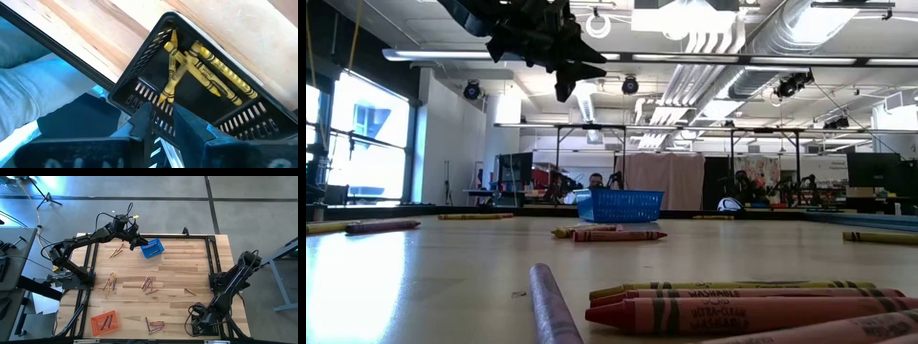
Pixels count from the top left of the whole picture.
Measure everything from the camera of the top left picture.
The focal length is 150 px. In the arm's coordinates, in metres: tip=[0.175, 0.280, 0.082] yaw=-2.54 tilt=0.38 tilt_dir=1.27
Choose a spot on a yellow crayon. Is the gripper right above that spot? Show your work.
Yellow crayon: pixel (169, 70)
Going straight down, the gripper lands at: (181, 64)
Error right in the picture ≈ -0.013 m
Error up in the picture ≈ -0.010 m
Picture right, in the arm's axes = (cos(yaw), sin(yaw)) = (cos(-2.54), sin(-2.54)) = (-0.824, -0.566)
Picture up, in the arm's axes = (-sin(yaw), cos(yaw)) = (0.566, -0.824)
Move = error right × picture right + error up × picture up = -0.013 × (-0.824, -0.566) + (-0.010) × (0.566, -0.824) = (0.005, 0.016) m
Goal = tip + move = (0.175, 0.280) + (0.005, 0.016) = (0.180, 0.296) m
Length of the move = √(0.005² + 0.016²) = 0.017 m
Lined up (within 0.02 m)? 0.017 < 0.02, so yes
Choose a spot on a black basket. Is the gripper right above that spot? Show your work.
Black basket: pixel (195, 88)
Going straight down, the gripper lands at: (181, 64)
Error right in the picture ≈ 0.020 m
Error up in the picture ≈ -0.036 m
Picture right, in the arm's axes = (cos(yaw), sin(yaw)) = (cos(-2.54), sin(-2.54)) = (-0.824, -0.566)
Picture up, in the arm's axes = (-sin(yaw), cos(yaw)) = (0.566, -0.824)
Move = error right × picture right + error up × picture up = 0.020 × (-0.824, -0.566) + (-0.036) × (0.566, -0.824) = (-0.037, 0.018) m
Goal = tip + move = (0.175, 0.280) + (-0.037, 0.018) = (0.138, 0.298) m
Length of the move = √((-0.037)² + 0.018²) = 0.041 m
Lined up (within 0.02 m)? 0.041 ≥ 0.02, so no
